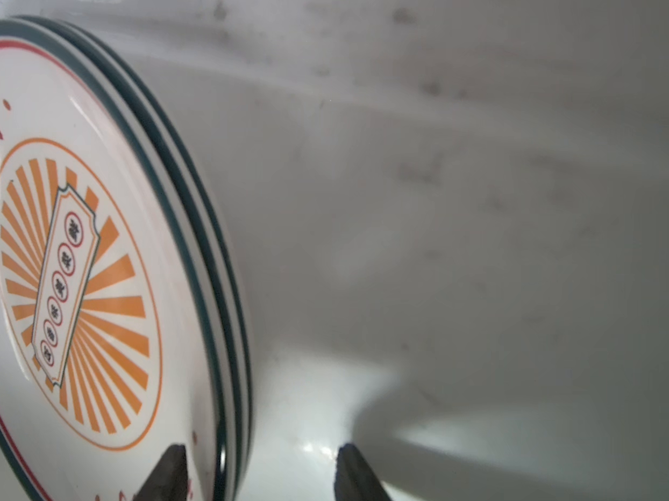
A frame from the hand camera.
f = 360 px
Q: Between the point at (547,298) and the point at (320,379), how much farther out is the latter?
A: 2.4 cm
B: 5.8 cm
C: 3.7 cm
A: A
Q: Answer this for the image: the point at (584,491) closer to the camera than the point at (264,429)?
A: Yes
B: No
A: A
Q: What's the depth to the point at (320,251)?
A: 13.7 cm
B: 8.8 cm
A: B
Q: For this image, is the point at (541,479) less than 20 cm away from the camera?
A: No
B: Yes
A: B
